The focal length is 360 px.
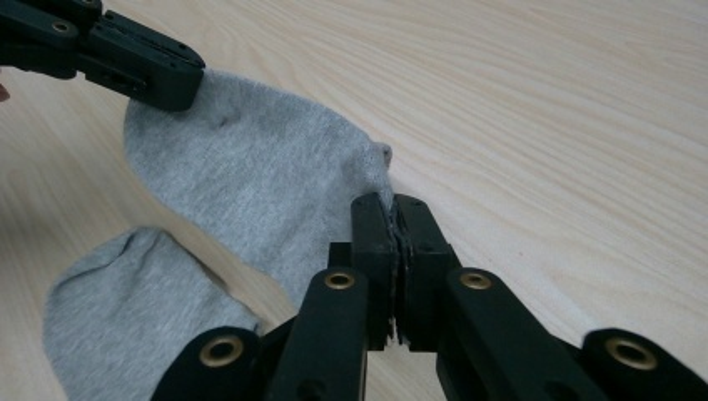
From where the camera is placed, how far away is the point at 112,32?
140mm

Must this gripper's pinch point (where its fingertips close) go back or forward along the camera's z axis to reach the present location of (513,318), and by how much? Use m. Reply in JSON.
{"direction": "back", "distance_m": 0.052}

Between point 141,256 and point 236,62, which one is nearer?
point 141,256

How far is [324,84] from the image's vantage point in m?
0.262

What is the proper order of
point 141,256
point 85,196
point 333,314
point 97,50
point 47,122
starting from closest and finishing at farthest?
point 333,314, point 97,50, point 141,256, point 85,196, point 47,122

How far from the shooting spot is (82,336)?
0.179m

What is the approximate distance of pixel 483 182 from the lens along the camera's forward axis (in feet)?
0.678

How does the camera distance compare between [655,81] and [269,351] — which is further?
[655,81]

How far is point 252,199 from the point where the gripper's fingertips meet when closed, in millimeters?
78

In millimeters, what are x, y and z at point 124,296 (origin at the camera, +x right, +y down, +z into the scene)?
(-118, 50, 186)

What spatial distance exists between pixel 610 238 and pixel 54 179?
334mm

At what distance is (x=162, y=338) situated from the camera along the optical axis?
176 mm

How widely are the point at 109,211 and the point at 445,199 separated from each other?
20.1 centimetres

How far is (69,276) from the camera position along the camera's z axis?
7.53 inches

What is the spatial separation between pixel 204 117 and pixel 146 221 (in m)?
0.089

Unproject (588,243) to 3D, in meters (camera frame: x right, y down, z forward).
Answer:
(0.119, 0.022, 0.182)

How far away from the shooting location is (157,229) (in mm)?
204

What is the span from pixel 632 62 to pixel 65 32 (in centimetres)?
31.8

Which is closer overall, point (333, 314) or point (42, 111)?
point (333, 314)

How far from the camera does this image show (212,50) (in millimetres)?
294

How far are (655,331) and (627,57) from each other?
0.624ft

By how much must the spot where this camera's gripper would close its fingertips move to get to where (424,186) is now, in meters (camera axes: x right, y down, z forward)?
(0.032, -0.014, 0.096)

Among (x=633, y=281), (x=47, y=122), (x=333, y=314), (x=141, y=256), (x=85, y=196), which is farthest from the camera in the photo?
(x=47, y=122)

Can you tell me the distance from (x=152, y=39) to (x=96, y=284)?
0.425ft

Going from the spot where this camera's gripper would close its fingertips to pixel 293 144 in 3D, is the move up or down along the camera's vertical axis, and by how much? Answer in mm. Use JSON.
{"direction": "up", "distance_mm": 30}

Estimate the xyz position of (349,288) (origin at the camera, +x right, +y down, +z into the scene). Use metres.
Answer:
(-0.001, 0.016, 0.067)

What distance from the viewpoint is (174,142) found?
0.167m
